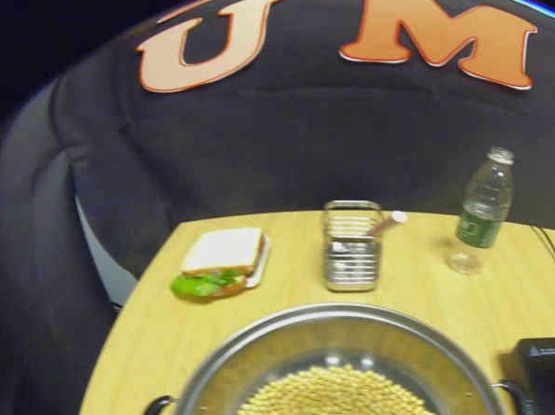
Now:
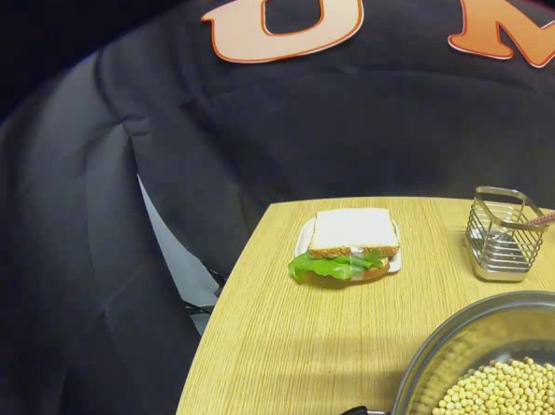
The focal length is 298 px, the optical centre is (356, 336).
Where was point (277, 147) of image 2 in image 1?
[188, 169]
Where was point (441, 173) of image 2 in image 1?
[334, 186]
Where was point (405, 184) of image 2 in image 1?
[301, 197]
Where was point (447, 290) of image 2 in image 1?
[295, 301]
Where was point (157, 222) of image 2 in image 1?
[91, 238]
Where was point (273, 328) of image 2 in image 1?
[152, 337]
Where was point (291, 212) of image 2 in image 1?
[191, 231]
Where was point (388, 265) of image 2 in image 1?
[244, 281]
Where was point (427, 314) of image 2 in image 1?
hidden
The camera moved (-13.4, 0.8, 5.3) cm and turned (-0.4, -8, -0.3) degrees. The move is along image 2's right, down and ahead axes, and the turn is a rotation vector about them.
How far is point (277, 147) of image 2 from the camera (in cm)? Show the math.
Match in image 1: (188, 169)
Lens distortion: too large to triangulate
Depth ≈ 45.7 cm
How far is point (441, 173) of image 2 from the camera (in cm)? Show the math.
Match in image 1: (334, 186)
Lens distortion: too large to triangulate
Depth ≈ 49.0 cm
